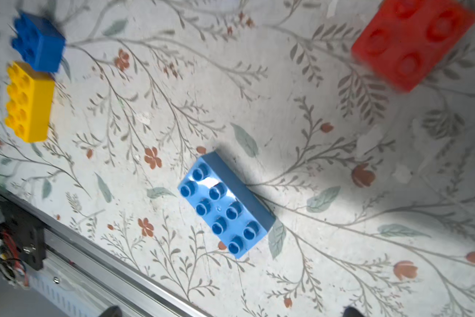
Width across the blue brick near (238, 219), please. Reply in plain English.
The real width of the blue brick near (238, 219) is roughly 0.035 m.
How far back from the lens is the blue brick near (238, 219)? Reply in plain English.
The range from the camera to the blue brick near (238, 219) is 0.157 m.
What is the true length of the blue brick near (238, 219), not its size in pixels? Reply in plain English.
Tip to tip, the blue brick near (238, 219) measures about 0.061 m.
